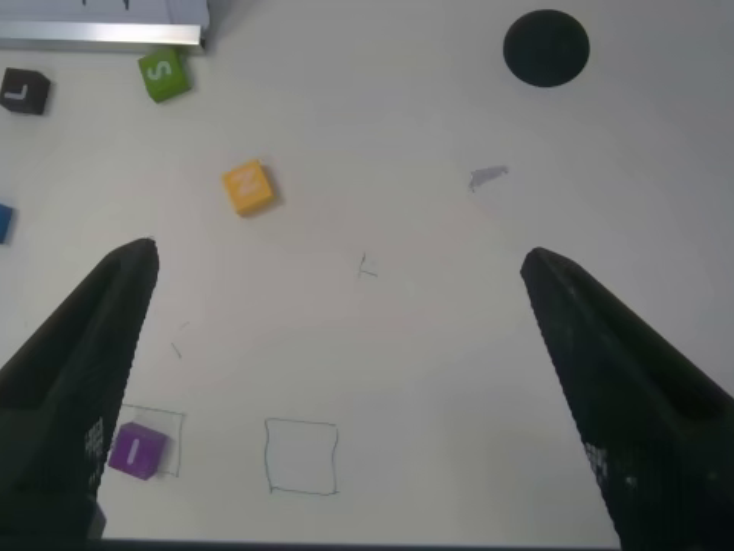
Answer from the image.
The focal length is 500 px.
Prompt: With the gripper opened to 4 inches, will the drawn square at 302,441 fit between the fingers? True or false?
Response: True

